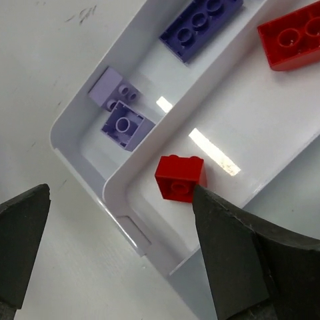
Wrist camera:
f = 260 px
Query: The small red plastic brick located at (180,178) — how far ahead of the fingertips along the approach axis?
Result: Approximately 0.9 in.
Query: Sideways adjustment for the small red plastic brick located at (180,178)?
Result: Right by 1.6 in.
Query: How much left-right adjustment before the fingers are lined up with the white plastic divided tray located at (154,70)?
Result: Right by 1.1 in.
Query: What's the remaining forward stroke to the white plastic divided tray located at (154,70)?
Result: Approximately 5.3 in.
